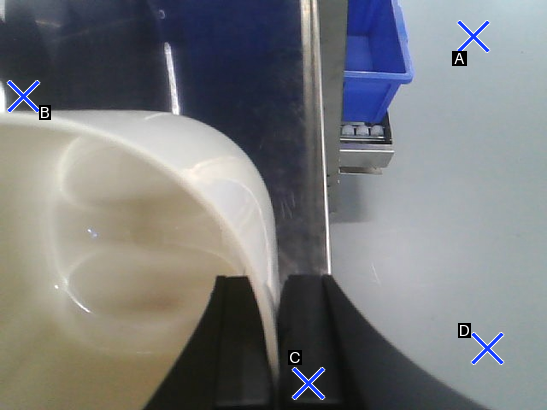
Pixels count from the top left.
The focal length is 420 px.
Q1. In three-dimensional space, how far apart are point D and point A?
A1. approx. 102.9cm

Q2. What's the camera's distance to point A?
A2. approx. 144.6cm

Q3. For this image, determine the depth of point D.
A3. approx. 95.1cm

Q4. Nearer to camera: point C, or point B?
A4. point C

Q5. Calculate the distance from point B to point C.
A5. approx. 33.8cm

